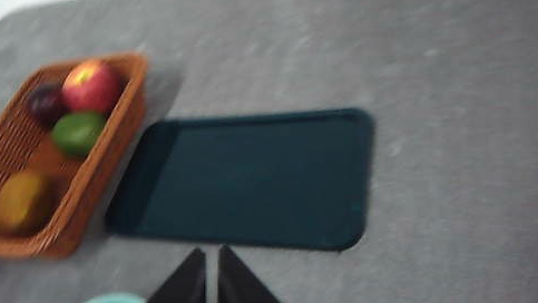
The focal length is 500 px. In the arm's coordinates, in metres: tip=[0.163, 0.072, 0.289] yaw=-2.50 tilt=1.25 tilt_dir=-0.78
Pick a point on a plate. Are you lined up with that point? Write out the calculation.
Plate: at (245, 177)
Where the gripper would land if lowered straight down: below the image
Error right in the image ≈ -0.071 m
Error up in the image ≈ 0.285 m
Image right, in the arm's axes = (cos(yaw), sin(yaw)) = (cos(-2.50), sin(-2.50)) = (-0.801, -0.598)
Image up, in the arm's axes = (-sin(yaw), cos(yaw)) = (0.598, -0.801)
Move = error right × image right + error up × image up = -0.071 × (-0.801, -0.598) + 0.285 × (0.598, -0.801) = (0.227, -0.186) m
New position = tip + move = (0.163, 0.072) + (0.227, -0.186) = (0.390, -0.114) m
Distance to move = √(0.227² + (-0.186)²) = 0.293 m
Lined up (within 0.02 m)? 0.293 ≥ 0.02, so no
